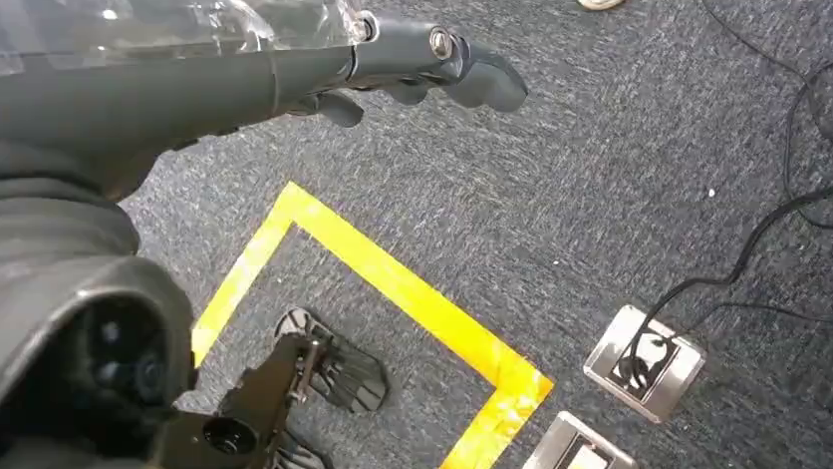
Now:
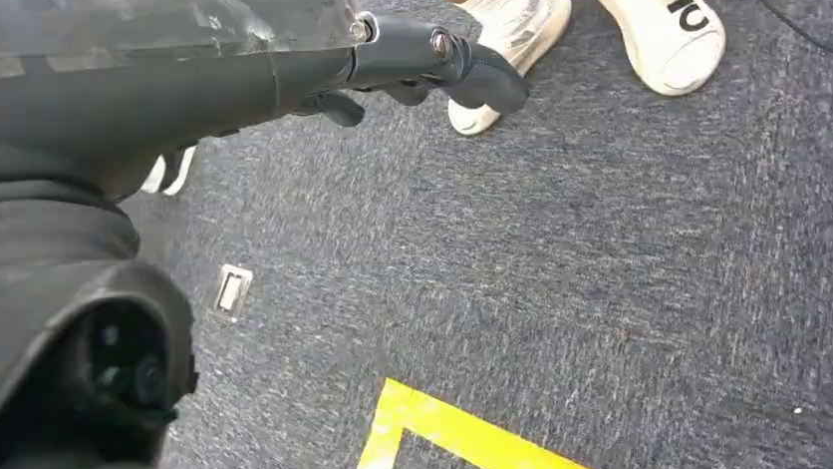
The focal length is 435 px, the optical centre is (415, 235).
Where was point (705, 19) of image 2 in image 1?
out of view
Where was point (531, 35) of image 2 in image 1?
out of view
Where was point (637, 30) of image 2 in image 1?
out of view
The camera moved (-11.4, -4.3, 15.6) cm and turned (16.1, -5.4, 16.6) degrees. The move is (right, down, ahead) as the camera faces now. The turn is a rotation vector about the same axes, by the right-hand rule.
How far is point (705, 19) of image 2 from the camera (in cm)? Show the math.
In image 1: out of view, so can't triangulate
Depth: about 60.9 cm
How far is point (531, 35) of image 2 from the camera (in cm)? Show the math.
In image 1: out of view, so can't triangulate
Depth: about 75.8 cm
